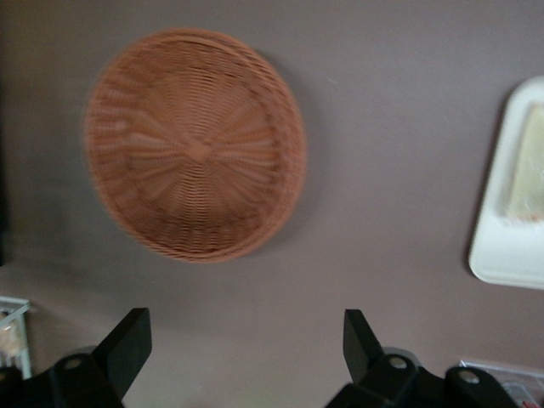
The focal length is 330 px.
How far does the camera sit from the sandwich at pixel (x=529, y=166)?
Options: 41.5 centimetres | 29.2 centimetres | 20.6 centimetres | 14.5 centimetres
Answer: 41.5 centimetres
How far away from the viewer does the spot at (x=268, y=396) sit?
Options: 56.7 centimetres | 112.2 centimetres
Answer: 56.7 centimetres
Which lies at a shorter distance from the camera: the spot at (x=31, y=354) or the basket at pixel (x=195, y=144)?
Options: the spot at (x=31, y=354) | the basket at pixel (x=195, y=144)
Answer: the basket at pixel (x=195, y=144)
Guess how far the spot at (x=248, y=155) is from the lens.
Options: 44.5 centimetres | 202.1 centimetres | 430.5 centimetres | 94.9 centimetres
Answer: 44.5 centimetres
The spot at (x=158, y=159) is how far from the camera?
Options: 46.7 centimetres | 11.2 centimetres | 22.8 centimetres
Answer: 46.7 centimetres
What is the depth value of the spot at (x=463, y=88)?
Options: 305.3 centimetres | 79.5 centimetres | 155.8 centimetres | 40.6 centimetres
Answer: 40.6 centimetres
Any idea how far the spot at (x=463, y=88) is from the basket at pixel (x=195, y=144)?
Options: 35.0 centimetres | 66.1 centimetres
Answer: 35.0 centimetres
